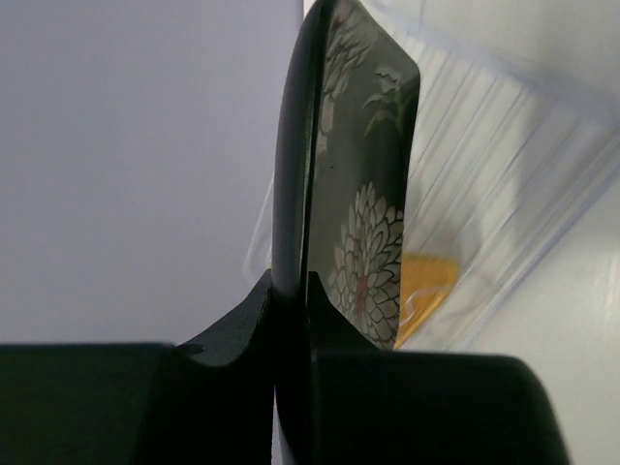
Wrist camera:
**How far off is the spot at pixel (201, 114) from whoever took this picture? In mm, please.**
506 mm

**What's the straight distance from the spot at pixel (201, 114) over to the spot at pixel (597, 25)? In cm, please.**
43.1 cm

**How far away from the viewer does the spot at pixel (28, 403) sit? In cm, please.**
3.0 cm

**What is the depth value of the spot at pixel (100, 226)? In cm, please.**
44.1 cm

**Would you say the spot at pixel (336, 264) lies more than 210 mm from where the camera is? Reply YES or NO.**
NO

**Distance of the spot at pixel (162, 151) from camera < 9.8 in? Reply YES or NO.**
NO

